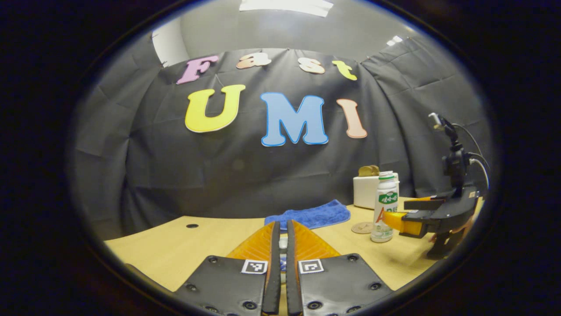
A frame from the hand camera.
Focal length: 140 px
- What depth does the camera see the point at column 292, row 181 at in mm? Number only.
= 667
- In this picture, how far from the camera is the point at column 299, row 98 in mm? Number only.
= 719
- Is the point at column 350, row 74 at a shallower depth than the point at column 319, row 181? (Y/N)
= N
